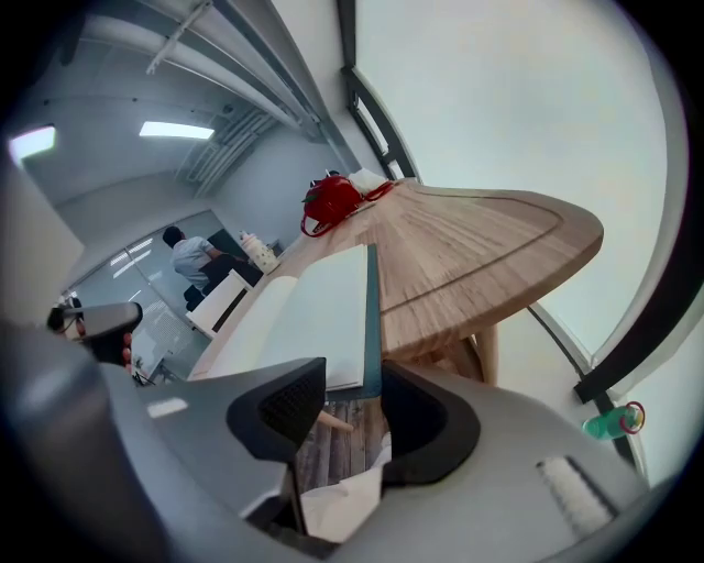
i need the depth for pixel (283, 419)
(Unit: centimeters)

Around 5.7 centimeters

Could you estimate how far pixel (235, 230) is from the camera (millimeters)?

Around 3424 millimeters

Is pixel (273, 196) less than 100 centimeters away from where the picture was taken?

Nope

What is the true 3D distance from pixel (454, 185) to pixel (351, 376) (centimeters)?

Around 122.3 centimeters

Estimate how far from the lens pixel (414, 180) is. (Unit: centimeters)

Around 51.9 centimeters

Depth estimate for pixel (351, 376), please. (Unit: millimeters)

Around 100 millimeters

